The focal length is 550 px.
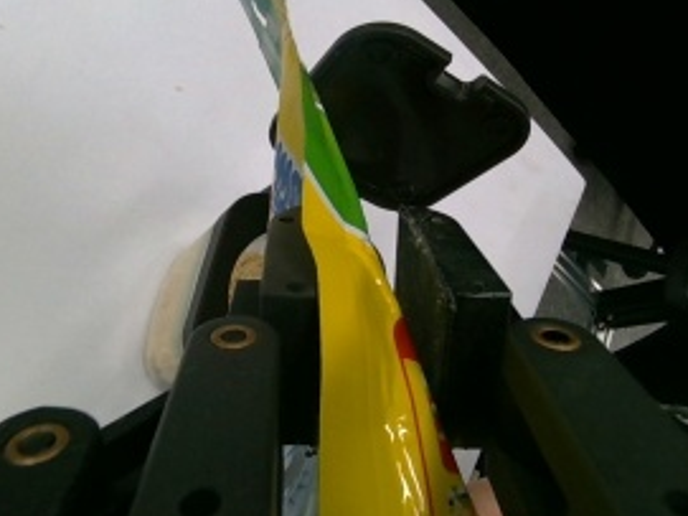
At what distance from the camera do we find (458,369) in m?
0.082

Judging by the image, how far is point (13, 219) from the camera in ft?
0.764

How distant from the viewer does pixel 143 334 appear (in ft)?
0.828

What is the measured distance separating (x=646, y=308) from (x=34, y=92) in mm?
1472

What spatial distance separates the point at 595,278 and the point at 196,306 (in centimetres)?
150.2

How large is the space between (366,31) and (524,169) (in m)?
0.299

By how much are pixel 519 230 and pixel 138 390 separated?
285mm

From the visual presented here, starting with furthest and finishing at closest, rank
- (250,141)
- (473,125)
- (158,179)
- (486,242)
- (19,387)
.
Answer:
(486,242) → (250,141) → (158,179) → (19,387) → (473,125)

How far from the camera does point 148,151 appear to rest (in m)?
0.274

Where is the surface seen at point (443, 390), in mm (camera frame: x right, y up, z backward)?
(15, -20, -83)

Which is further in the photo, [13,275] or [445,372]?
[13,275]

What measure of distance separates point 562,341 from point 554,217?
38.0 cm

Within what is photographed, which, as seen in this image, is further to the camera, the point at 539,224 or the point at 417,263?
the point at 539,224

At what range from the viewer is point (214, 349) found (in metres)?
0.072

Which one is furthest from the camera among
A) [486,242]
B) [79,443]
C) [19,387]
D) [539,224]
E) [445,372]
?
[539,224]

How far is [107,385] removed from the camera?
239mm

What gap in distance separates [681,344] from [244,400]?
41.9 cm

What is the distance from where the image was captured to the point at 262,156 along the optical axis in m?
0.308

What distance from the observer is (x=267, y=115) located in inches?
12.46

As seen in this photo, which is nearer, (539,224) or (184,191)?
(184,191)

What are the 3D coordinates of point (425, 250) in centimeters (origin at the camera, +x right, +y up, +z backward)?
(1.3, 0.1, -9.3)

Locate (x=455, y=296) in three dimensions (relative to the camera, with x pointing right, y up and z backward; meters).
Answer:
(0.016, -0.005, -0.080)

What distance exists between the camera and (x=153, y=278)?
261mm
